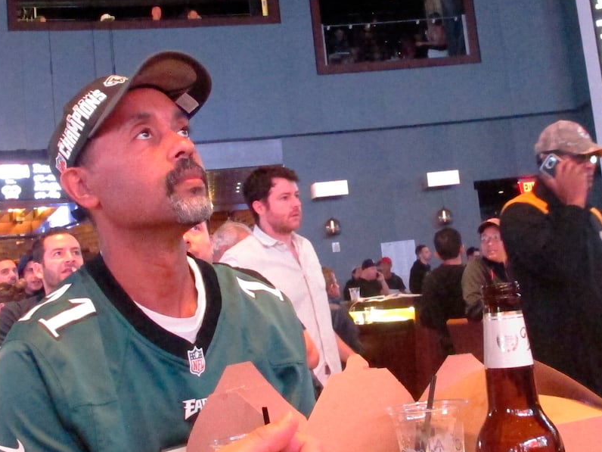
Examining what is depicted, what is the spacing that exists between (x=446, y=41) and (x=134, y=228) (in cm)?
931

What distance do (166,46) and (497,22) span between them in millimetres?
3888

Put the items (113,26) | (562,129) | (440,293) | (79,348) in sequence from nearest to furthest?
(79,348) → (562,129) → (440,293) → (113,26)

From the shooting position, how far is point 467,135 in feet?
34.5

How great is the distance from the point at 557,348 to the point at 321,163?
6.87 metres

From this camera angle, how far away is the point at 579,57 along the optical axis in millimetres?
10119

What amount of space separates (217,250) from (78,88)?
5086mm

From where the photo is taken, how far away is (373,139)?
34.2ft

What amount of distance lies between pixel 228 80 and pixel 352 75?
57.4 inches

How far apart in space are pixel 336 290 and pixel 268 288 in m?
5.97

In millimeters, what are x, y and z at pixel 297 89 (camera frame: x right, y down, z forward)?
(-39, -1567, 10303)

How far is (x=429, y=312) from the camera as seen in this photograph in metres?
5.62

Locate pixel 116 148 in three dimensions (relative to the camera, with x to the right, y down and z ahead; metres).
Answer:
(-0.41, -0.17, 2.00)

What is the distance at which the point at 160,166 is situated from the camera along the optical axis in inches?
78.9

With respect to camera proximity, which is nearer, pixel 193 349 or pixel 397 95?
pixel 193 349

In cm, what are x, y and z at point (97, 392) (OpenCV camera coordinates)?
(-34, 28, 156)

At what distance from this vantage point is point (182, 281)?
75.5 inches

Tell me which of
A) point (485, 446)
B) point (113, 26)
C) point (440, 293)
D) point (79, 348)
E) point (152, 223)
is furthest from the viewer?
point (113, 26)

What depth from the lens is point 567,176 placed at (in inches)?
143

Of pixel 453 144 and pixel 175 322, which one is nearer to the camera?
pixel 175 322

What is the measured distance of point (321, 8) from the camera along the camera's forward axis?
1334 cm

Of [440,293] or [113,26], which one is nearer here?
[440,293]

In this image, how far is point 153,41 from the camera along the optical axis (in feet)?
32.7
